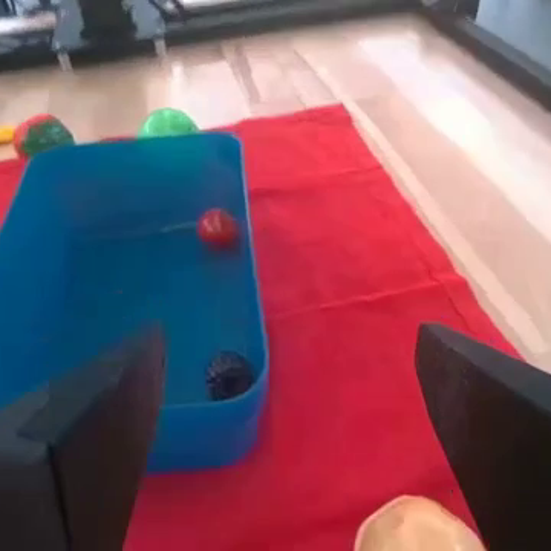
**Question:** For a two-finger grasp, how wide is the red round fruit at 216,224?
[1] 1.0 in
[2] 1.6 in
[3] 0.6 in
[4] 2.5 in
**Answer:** 1

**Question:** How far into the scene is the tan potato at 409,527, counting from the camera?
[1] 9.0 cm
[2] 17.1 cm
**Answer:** 2

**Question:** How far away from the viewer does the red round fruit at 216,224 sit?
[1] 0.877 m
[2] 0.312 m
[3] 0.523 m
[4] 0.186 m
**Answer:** 2

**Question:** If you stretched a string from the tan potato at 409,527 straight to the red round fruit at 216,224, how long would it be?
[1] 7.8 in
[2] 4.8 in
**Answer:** 1

